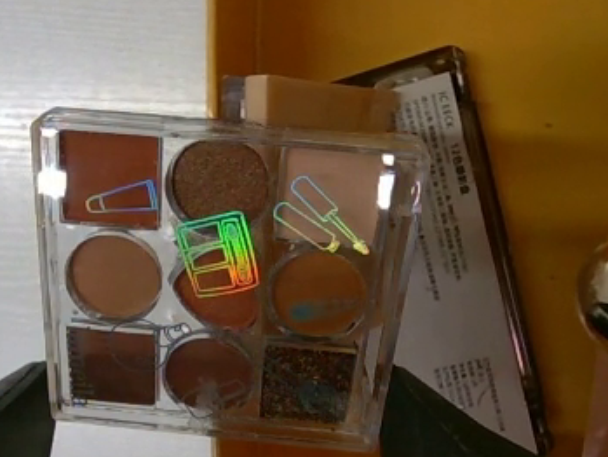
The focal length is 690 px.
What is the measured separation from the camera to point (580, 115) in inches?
9.17

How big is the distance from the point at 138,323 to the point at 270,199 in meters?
0.034

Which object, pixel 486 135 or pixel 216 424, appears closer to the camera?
pixel 216 424

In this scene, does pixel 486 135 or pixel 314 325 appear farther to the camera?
pixel 486 135

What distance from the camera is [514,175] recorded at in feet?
0.778

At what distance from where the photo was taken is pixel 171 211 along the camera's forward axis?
0.120 metres

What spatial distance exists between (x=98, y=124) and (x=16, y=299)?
0.251m

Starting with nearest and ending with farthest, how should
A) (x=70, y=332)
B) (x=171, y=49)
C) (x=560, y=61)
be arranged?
(x=70, y=332) → (x=560, y=61) → (x=171, y=49)

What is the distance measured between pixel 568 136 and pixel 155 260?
163 millimetres

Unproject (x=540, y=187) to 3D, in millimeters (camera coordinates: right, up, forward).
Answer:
(78, 13, 237)

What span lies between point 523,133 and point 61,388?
17.2 centimetres

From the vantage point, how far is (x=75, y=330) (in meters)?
0.124

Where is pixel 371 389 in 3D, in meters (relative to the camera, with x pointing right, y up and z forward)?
(0.013, -0.030, 0.127)

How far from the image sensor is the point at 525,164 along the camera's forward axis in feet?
0.776

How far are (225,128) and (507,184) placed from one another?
0.470 ft

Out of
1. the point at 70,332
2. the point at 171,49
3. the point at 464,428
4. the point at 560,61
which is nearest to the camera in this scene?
the point at 464,428

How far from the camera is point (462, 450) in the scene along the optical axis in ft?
0.307

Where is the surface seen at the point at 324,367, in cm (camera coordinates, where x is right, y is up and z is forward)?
(0.4, -2.6, 12.6)

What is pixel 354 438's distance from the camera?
0.130 metres

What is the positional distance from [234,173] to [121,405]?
0.050 meters

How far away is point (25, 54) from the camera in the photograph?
0.322 metres

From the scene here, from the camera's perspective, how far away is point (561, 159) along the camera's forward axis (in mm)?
235
